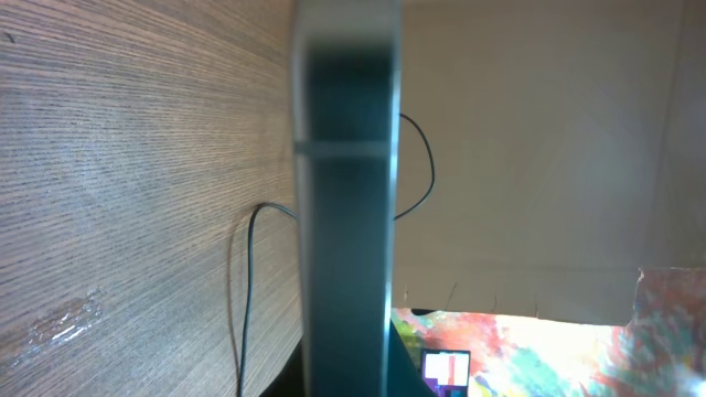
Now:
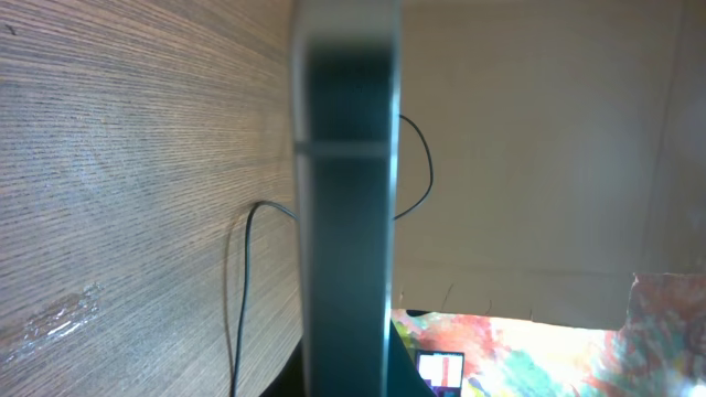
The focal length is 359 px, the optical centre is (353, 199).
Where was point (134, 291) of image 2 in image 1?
[137, 295]
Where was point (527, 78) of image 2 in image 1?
[528, 74]
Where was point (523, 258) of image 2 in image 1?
[527, 255]
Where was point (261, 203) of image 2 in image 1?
[264, 205]
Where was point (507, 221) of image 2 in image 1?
[511, 218]
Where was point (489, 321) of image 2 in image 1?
[494, 319]
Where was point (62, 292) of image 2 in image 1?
[65, 297]
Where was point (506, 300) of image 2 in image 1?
[511, 297]
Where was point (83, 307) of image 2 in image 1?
[87, 311]
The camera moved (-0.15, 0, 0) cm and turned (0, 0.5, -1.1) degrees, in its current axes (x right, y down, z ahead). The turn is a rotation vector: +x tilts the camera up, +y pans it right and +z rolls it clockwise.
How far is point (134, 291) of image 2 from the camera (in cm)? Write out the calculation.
Match in image 1: (137, 295)
Lens distortion: small
With the camera's turn undone = (137, 295) rotated by (0, -0.5, 1.1) degrees = (131, 291)
Disparity in x = 131 − 134 = -3 px, too small to triangulate
Depth by eye ≈ 19.5 cm
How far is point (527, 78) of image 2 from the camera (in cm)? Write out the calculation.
Match in image 1: (528, 74)
Lens distortion: small
With the camera's turn undone = (528, 74) rotated by (0, -0.5, 1.1) degrees = (526, 78)
Disparity in x = 526 − 527 = -1 px, too small to triangulate
Depth by eye ≈ 75.8 cm
